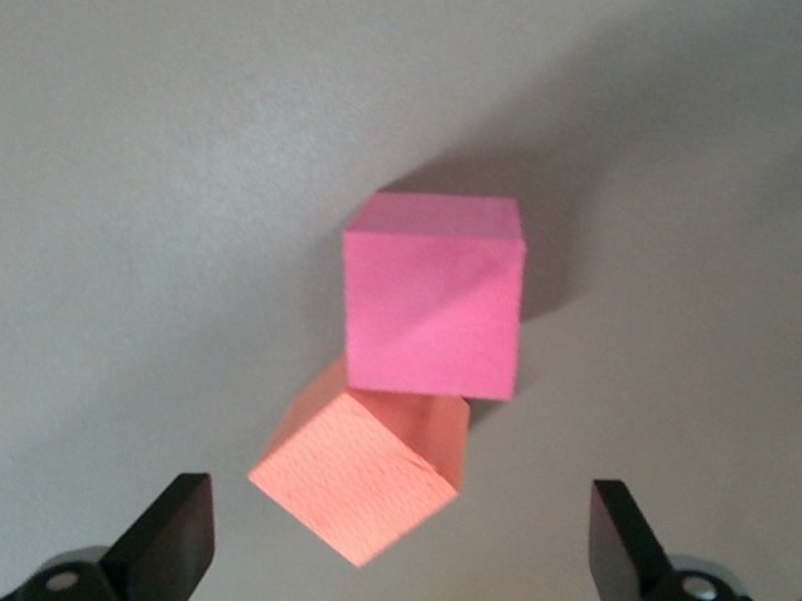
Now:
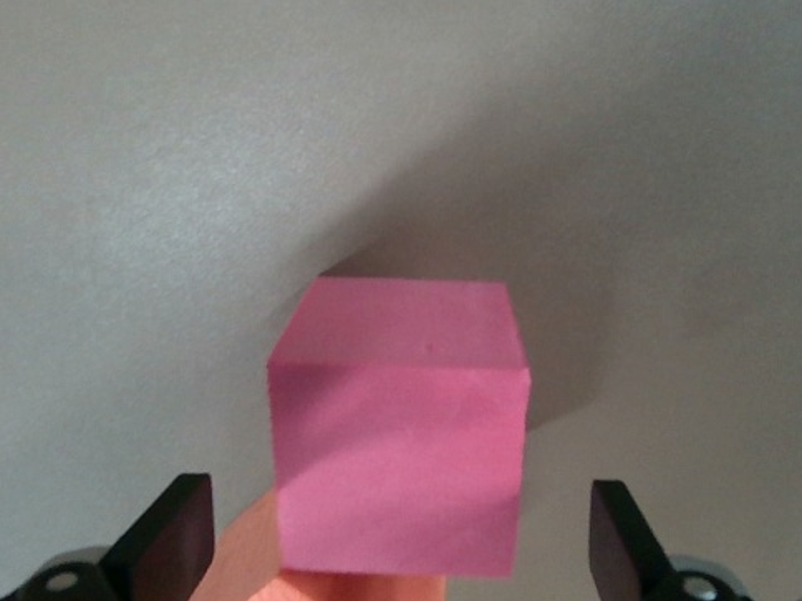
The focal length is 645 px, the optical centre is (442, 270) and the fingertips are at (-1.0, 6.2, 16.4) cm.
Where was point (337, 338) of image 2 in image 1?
[391, 223]
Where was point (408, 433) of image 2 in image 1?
[440, 286]
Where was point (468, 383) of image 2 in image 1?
[481, 250]
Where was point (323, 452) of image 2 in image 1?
[381, 299]
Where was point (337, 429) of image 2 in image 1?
[390, 282]
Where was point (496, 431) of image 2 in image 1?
[500, 285]
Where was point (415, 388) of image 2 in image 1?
[445, 253]
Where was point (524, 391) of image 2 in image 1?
[520, 256]
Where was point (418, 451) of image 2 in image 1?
[446, 299]
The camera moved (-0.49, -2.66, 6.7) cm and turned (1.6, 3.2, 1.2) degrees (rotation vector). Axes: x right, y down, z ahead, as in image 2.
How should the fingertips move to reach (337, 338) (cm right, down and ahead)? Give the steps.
Same point in image 1: (391, 223)
Lens distortion: small
With the camera's turn undone = (391, 223) rotated by (-1.6, -3.2, -1.2) degrees = (354, 242)
Disparity in y = 242 - 338 = -96 px
Pixels from centre = 242 - 270 = -28 px
Depth = (focal length · move down - pixels from centre · move ahead) / disparity = (645 · (-2.66) - (-28) · 6.7) / (-96) = (-1715.7 - (-187.6)) / (-96) = -1528.1 / (-96) = 15.9 cm
Right of the camera = (x - centre x) · depth / focal length = (337 - 442) · 15.9 / 645 = -2.6 cm
Down from the camera = (y - centre y) · depth / focal length = (338 - 270) · 15.9 / 645 = 1.7 cm
From the fingertips = (right, down, depth) - fingertips = (-2.6, 1.7, 15.9) - (-1.0, 6.2, 16.4) = (-1.6, -4.5, -0.5) cm
Would closing now pinch that exact spot? no
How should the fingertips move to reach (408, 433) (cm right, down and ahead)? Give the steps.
Same point in image 1: (440, 286)
Lens distortion: small
With the camera's turn undone = (440, 286) rotated by (-1.6, -3.2, -1.2) degrees = (404, 305)
Disparity in y = 305 - 433 = -128 px
Pixels from centre = 305 - 270 = 35 px
Depth = (focal length · move down - pixels from centre · move ahead) / disparity = (645 · (-2.66) - 35 · 6.7) / (-128) = (-1715.7 - 234.5) / (-128) = -1950.2 / (-128) = 15.2 cm
Right of the camera = (x - centre x) · depth / focal length = (408 - 442) · 15.2 / 645 = -0.8 cm
Down from the camera = (y - centre y) · depth / focal length = (433 - 270) · 15.2 / 645 = 3.8 cm
From the fingertips = (right, down, depth) - fingertips = (-0.8, 3.8, 15.2) - (-1.0, 6.2, 16.4) = (0.2, -2.4, -1.2) cm
Would closing now pinch that exact spot? no
